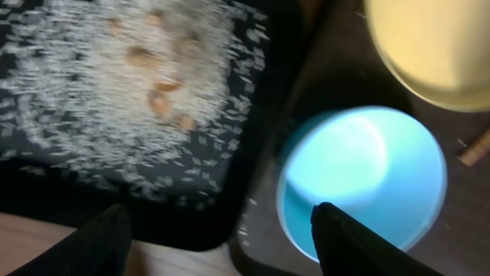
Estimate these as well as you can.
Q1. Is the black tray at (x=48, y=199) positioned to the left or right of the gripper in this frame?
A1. left

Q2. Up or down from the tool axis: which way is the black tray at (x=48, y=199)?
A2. down

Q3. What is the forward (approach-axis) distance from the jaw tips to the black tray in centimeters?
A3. 9.0

